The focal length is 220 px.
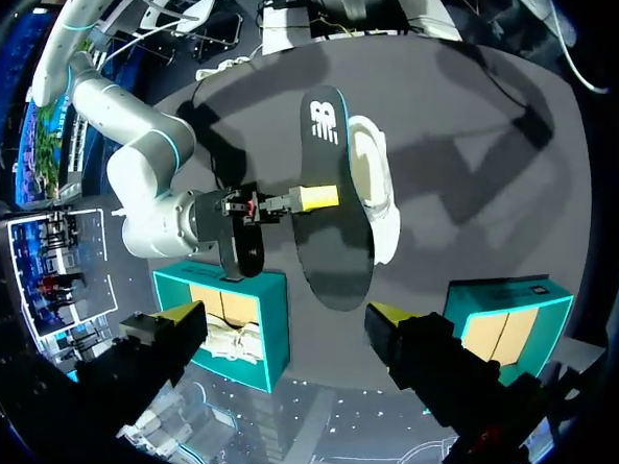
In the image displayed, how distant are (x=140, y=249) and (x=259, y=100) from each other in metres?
0.46

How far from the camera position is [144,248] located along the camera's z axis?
290mm

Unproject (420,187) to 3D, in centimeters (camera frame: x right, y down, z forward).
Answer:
(23.7, -9.4, 42.3)

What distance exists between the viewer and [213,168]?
567mm

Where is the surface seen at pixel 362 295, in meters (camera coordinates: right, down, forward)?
(0.058, 0.069, 0.229)

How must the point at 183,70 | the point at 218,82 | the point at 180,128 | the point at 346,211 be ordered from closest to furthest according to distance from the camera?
the point at 346,211 → the point at 180,128 → the point at 218,82 → the point at 183,70

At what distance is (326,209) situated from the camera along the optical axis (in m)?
0.24

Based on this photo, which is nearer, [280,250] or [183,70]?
[280,250]

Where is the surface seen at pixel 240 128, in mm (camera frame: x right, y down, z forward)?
(-181, -276, 523)

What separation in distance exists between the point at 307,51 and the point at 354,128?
314mm

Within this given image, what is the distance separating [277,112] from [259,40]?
143.5cm

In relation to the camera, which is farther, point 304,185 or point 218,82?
point 218,82

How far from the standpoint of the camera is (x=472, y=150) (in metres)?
0.37

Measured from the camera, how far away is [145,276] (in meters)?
2.08

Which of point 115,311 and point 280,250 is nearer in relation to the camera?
point 280,250

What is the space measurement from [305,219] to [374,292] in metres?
0.33

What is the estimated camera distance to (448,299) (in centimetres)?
43.0

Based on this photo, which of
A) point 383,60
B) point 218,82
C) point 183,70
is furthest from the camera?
point 183,70

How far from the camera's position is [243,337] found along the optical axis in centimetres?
53.3

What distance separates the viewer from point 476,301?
0.33m

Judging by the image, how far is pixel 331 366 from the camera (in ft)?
1.80

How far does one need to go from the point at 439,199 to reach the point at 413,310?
261 millimetres

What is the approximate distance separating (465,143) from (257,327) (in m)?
0.69
